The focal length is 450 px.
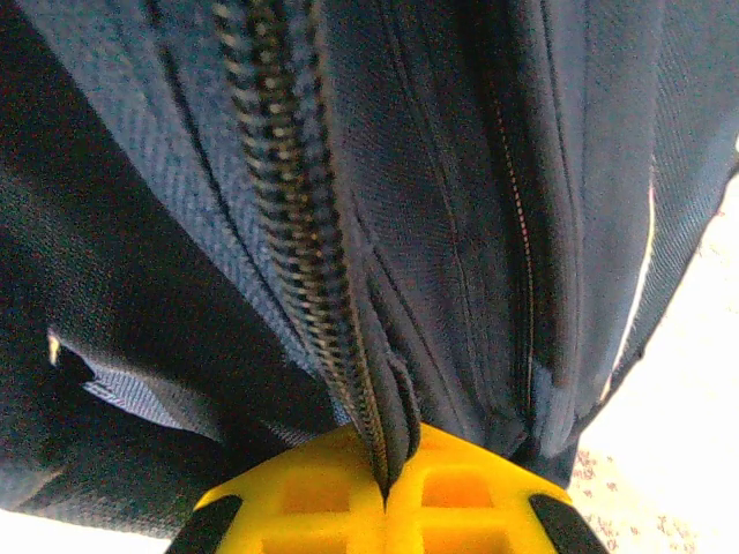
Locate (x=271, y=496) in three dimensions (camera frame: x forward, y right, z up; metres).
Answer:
(0.064, -0.015, -0.031)

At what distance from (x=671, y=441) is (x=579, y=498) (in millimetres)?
140

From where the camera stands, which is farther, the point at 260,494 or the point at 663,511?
the point at 663,511

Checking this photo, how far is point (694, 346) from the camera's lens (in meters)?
0.594

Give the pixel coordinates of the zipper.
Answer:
[289,207]

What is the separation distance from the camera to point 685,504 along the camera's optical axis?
54.6 cm

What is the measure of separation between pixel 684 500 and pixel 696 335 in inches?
8.18

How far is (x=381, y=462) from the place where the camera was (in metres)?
0.073

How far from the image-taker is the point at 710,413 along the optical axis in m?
0.562

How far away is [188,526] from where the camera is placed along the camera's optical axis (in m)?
0.057

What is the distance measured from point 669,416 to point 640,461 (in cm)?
7.0

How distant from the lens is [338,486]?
0.224 feet

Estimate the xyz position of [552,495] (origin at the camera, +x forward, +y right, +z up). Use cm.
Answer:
(6.2, 2.5, -3.0)

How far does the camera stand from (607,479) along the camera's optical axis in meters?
0.596

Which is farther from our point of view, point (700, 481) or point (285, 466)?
point (700, 481)

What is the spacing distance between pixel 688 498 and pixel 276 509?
670 mm

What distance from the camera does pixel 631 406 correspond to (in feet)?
1.999
